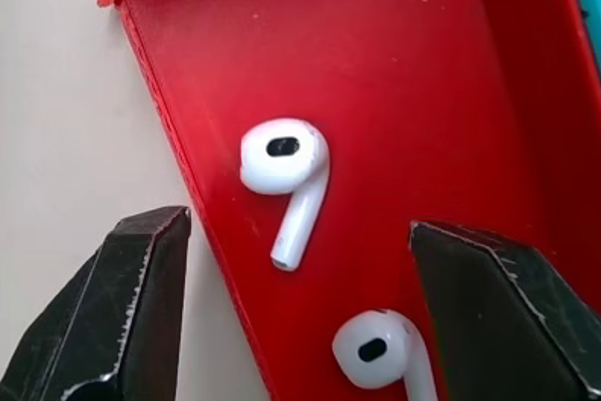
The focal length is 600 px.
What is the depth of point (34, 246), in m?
0.14
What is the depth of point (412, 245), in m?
0.10
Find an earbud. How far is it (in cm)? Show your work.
Pixel: (284, 152)
Opposite edges: (284, 119), (284, 269)
Size in the image = 269 - 119 = 150 px
Actual size ≈ 3.1 cm
Depth = focal length × actual size / size in the image = 600 × 3.1 / 150 = 12.4 cm
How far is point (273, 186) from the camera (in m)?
0.12
